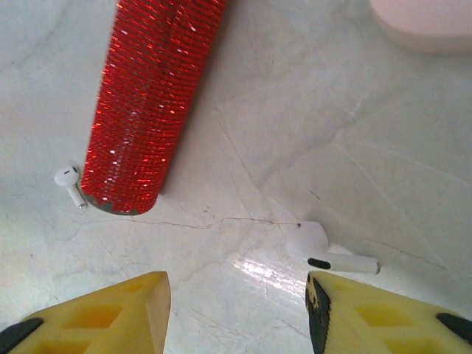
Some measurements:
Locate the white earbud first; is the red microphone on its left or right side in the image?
Left.
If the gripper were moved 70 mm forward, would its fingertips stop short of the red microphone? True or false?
False.
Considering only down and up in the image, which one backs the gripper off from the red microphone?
Down.
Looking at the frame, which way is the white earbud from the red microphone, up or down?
Down.
